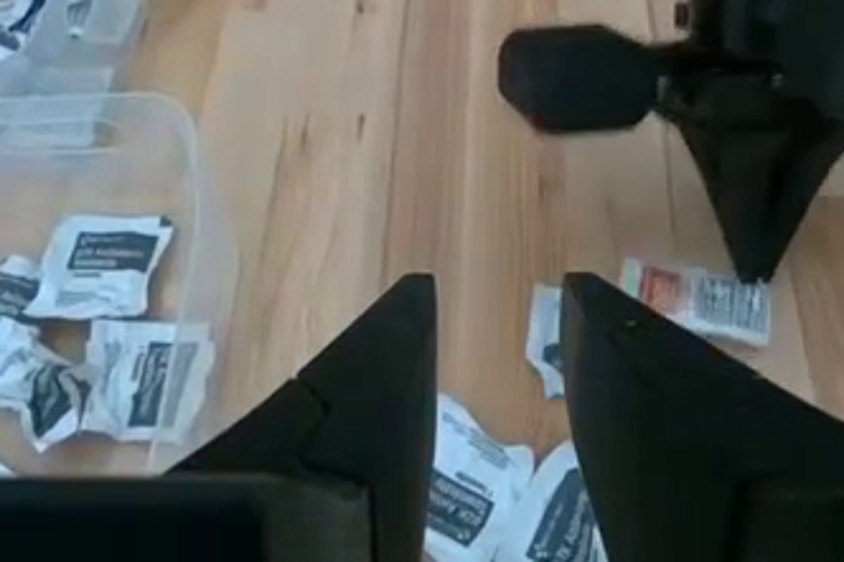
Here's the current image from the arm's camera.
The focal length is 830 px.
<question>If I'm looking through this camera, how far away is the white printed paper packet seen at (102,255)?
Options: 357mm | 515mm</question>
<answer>357mm</answer>
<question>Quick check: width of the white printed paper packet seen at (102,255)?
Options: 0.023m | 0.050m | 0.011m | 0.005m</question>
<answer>0.050m</answer>
